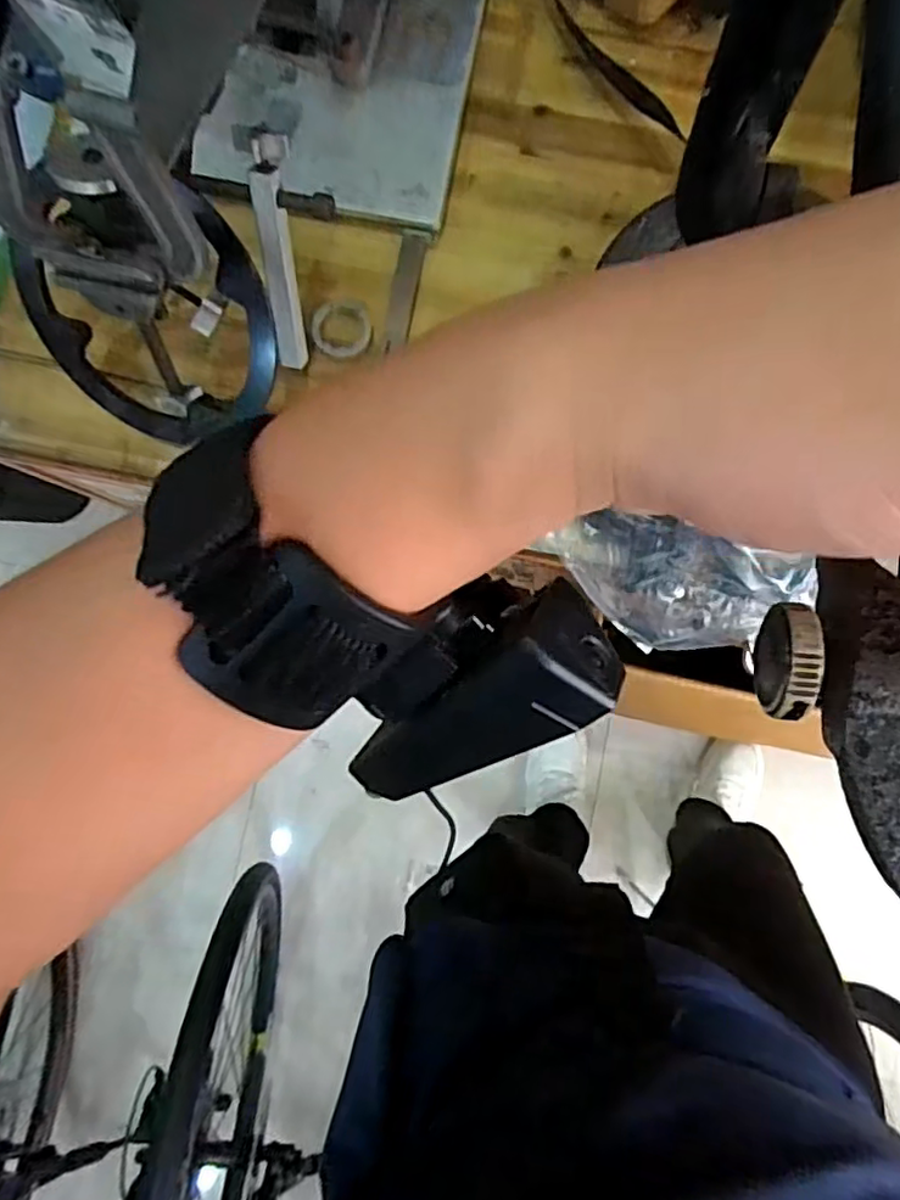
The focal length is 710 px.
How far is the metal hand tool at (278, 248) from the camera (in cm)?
46.8
